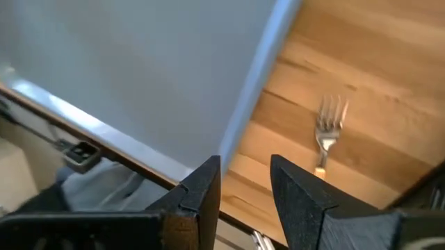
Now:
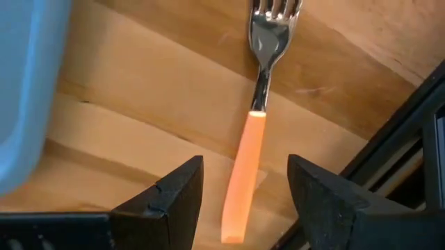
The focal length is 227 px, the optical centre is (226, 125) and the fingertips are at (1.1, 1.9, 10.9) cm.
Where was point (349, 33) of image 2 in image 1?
[375, 136]
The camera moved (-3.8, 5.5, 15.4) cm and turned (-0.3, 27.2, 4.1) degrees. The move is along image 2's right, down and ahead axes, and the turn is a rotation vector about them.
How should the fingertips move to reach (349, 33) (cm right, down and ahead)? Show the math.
Match in image 1: (375, 136)
Lens distortion: small
Corrected for the turn = (375, 136) rotated by (0.3, -27.2, -4.1) degrees = (251, 128)
Disparity in x = 251 - 349 = -98 px
Pixels from centre = 251 - 226 = 25 px
Depth = (focal length × move right - pixels from centre × move ahead) / disparity = (227 × (-3.8) - 25 × 15.4) / (-98) = (-862.6 - 385) / (-98) = -1247.6 / (-98) = 12.7 cm
Right of the camera = (x - centre x) × depth / focal length = (349 - 226) × 12.7 / 227 = 6.9 cm
Down from the camera = (y - centre y) × depth / focal length = (33 - 125) × 12.7 / 227 = -5.1 cm
Offset = (right, down, depth) - fingertips = (6.9, -5.1, 12.7) - (1.1, 1.9, 10.9) = (5.8, -7.0, 1.8) cm
Would the fingertips close on that exact spot? no
